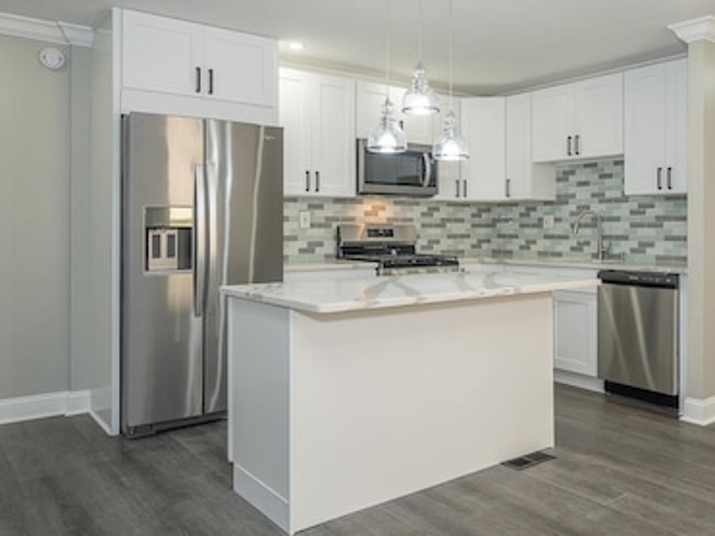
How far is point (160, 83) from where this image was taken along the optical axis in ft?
13.2

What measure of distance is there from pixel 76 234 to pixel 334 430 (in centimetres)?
257

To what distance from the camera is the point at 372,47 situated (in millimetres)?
4496

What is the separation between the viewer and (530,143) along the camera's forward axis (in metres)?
5.38

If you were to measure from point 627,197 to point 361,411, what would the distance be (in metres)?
3.27

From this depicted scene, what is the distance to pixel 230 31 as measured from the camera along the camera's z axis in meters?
4.24

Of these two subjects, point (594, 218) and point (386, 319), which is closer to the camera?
point (386, 319)

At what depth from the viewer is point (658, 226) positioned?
190 inches

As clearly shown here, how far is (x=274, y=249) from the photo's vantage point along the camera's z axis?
4.31 meters

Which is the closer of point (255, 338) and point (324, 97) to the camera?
point (255, 338)

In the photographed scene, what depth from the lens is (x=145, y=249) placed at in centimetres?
397

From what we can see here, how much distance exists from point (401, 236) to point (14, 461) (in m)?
3.12

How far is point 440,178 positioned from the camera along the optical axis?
18.2 feet

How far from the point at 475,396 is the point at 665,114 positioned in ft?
8.29

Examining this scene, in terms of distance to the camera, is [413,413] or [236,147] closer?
[413,413]

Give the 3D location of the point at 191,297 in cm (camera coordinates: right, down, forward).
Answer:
(-95, 17, 408)

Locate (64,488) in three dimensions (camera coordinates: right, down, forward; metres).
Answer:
(-1.30, 0.99, 3.28)

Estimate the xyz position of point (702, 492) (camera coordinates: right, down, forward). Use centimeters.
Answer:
(155, 101, 282)

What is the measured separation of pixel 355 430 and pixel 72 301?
2.52m

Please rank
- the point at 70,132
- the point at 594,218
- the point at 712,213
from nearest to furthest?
1. the point at 712,213
2. the point at 70,132
3. the point at 594,218

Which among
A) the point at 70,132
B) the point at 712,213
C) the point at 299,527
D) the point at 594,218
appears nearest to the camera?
the point at 299,527

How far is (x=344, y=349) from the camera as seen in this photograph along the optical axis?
9.10 ft

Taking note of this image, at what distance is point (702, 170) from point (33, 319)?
4.23 metres
